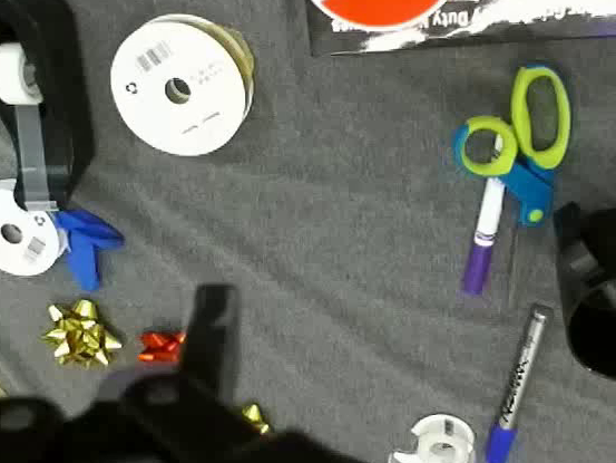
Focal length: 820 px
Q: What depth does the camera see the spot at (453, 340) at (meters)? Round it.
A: 0.68 meters
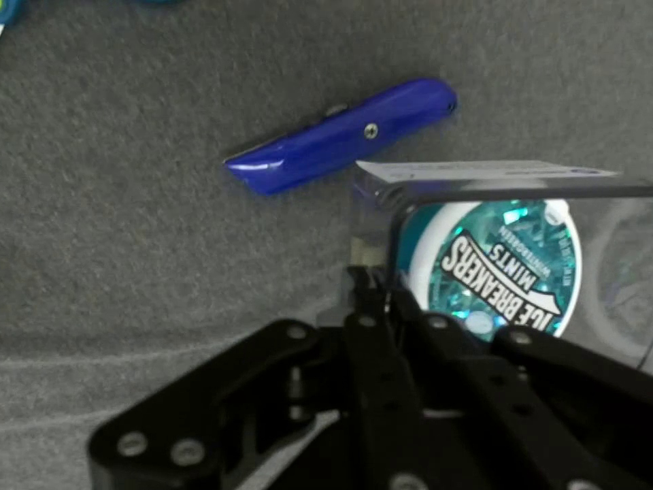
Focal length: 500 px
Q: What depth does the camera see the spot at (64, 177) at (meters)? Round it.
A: 0.26 meters
